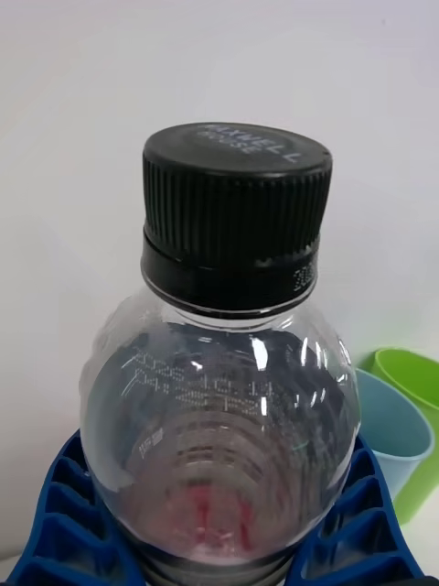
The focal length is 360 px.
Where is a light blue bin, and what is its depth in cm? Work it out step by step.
Location: (397, 432)
Edges: (369, 373), (415, 470)
Span in the image = √((415 - 369)² + (470 - 373)²) = 107 px
Real span ≈ 13.2 cm
Depth = focal length × real span / span in the image = 360 × 13.2 / 107 = 44.4 cm
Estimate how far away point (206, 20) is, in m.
0.248
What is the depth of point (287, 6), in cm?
27.0
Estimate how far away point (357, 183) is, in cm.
37.9
